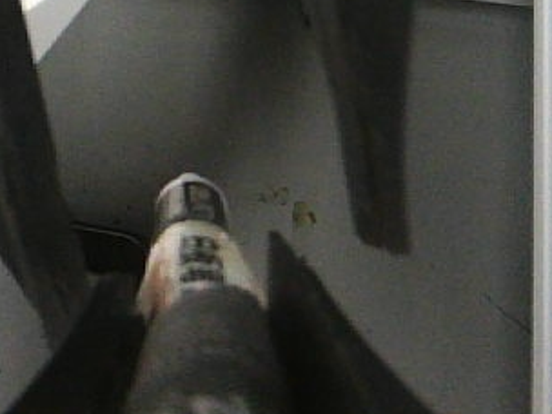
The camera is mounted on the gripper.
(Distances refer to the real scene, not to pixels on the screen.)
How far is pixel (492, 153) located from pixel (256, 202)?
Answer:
My estimate is 12.2 in.
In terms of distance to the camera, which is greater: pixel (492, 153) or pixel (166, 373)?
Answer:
Looks like pixel (492, 153).
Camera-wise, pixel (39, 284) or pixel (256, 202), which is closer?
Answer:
It looks like pixel (39, 284) is nearer.
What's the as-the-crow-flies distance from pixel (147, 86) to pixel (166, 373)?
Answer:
Roughly 45.3 in.
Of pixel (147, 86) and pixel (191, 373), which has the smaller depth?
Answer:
Pixel (191, 373) is nearer the lens.
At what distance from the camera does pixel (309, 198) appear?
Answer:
Roughly 45.9 in from the viewpoint.
